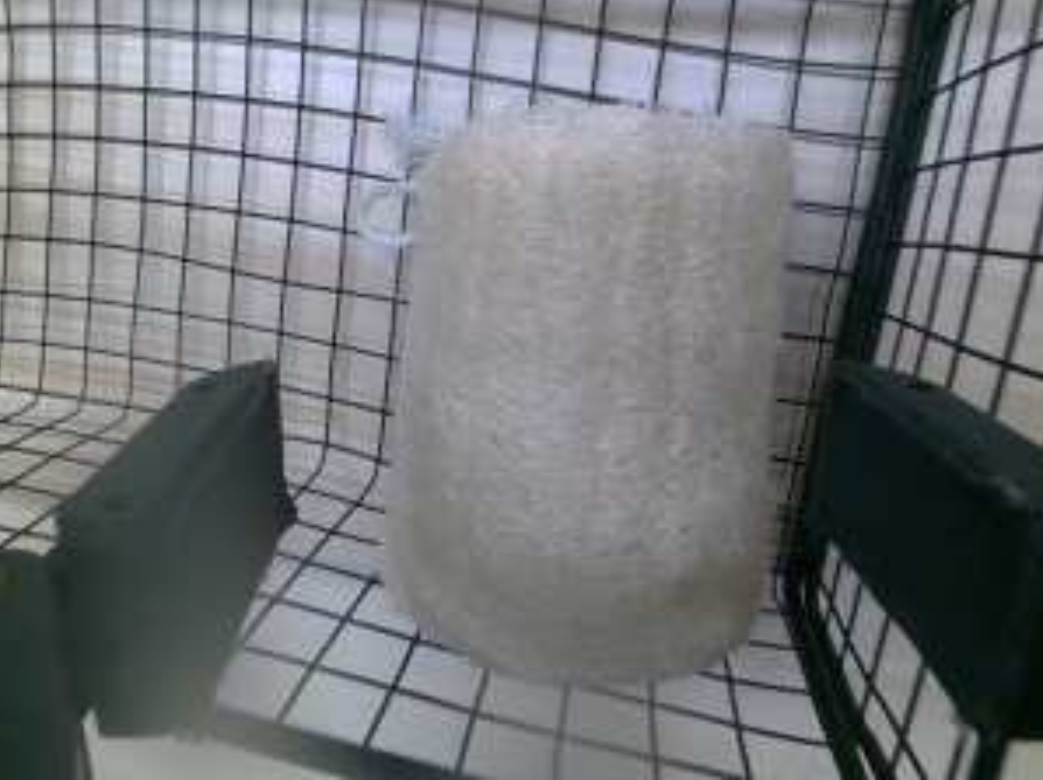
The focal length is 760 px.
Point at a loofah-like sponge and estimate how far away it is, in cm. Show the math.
Location: (579, 522)
Edge pixels: (562, 679), (617, 111)
Span in pixels = sqrt((617 - 562)**2 + (679 - 111)**2) = 571 px
Real span ~ 7.7 cm
Distance = focal length * real span / span in pixels = 760 * 7.7 / 571 = 10.2 cm
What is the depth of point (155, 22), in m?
0.174
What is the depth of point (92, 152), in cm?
18.4
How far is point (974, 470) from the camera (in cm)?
6.8
